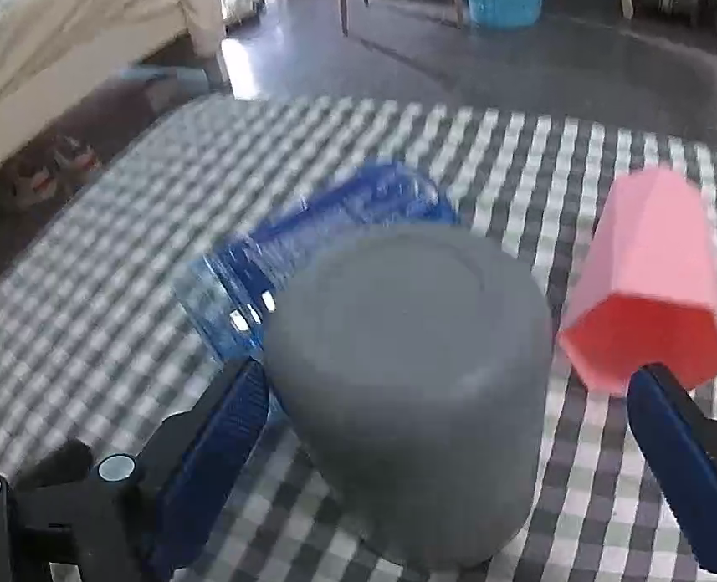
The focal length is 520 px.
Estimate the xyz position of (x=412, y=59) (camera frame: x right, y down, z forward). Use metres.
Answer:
(0.164, -0.762, 1.580)

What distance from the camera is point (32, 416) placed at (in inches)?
8.99

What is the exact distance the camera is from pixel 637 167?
0.28 metres

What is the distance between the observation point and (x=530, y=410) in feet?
0.36

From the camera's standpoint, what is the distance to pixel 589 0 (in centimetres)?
183.4

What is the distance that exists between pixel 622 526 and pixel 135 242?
30.0cm

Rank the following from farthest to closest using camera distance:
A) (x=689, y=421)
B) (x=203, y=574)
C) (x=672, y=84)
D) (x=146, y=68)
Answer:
(x=146, y=68)
(x=672, y=84)
(x=203, y=574)
(x=689, y=421)

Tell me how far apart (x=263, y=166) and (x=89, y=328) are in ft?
0.51

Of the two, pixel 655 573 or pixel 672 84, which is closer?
pixel 655 573

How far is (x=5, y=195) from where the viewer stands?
130.6 cm

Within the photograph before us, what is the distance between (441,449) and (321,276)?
0.163 ft

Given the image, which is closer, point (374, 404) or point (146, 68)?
point (374, 404)

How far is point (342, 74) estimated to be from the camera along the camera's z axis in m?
1.57

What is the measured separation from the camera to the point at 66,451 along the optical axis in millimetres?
144

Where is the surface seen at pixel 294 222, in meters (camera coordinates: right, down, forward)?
(-0.025, -0.026, 0.196)

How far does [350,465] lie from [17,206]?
163.1cm

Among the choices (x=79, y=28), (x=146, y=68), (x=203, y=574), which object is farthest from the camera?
(x=146, y=68)

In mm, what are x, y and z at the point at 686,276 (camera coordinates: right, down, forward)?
(112, -2, 152)

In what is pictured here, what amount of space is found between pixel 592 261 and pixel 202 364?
0.18 metres

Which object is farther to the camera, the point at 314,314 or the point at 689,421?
the point at 314,314

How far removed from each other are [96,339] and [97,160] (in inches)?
53.61

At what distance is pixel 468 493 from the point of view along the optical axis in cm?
11.5

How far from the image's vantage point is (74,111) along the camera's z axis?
155.8 cm
